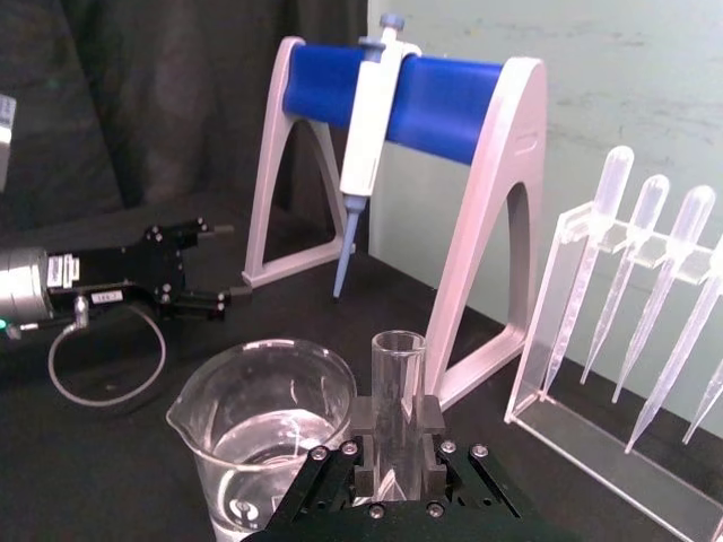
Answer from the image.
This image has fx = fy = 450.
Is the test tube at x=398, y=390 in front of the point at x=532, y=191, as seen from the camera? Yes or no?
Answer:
Yes.
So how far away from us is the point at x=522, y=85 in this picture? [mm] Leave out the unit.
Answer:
280
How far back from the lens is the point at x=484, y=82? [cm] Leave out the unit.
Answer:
30.6
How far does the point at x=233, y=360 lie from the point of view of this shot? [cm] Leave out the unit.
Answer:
26.4
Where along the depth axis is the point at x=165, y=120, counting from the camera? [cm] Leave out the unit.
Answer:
74.1
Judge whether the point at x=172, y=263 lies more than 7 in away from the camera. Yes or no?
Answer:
Yes.
